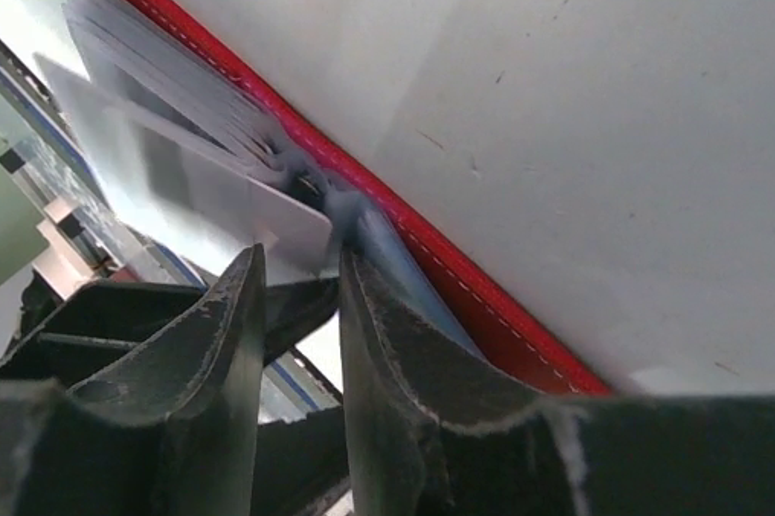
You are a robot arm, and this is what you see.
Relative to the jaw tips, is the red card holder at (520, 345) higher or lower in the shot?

lower

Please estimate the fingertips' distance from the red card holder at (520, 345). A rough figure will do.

53 mm

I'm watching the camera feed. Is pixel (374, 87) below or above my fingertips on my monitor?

above

